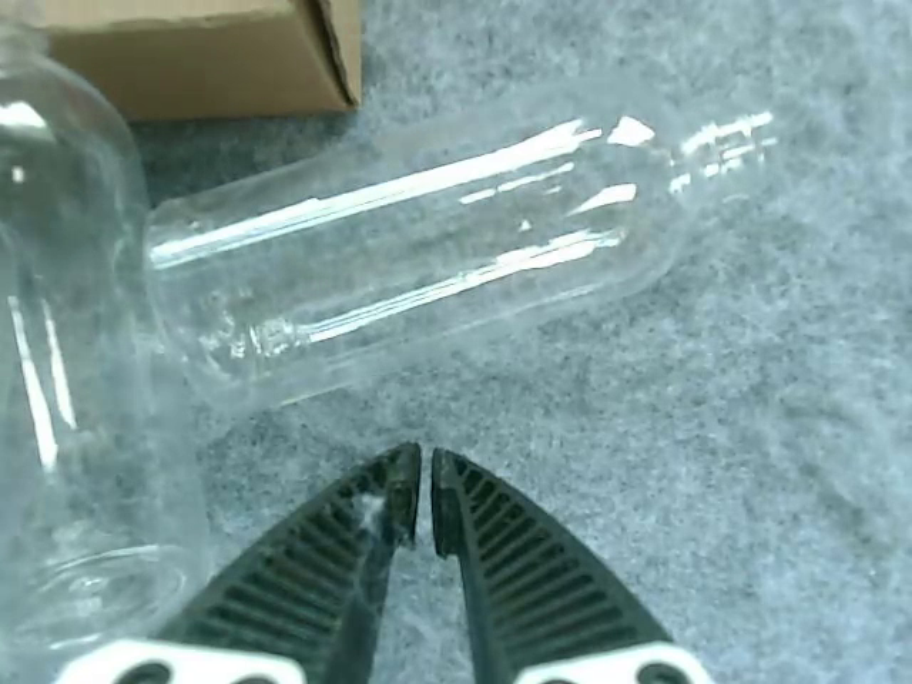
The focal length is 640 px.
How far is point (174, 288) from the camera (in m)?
0.14
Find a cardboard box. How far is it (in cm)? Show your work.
Location: (166, 57)
Edge pixels: (59, 59), (359, 59)
Span in pixels = 359 - 59 = 300 px
True span ≈ 5.7 cm
Depth = focal length * true span / span in pixels = 640 * 5.7 / 300 = 12.2 cm
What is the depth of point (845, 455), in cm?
13.2
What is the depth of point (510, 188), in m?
0.14
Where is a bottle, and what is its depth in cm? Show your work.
Location: (305, 277)
Edge pixels: (161, 323), (772, 130)
Span in pixels = sqrt((772 - 161)^2 + (323 - 130)^2) = 641 px
True span ≈ 14.1 cm
Depth = focal length * true span / span in pixels = 640 * 14.1 / 641 = 14.1 cm
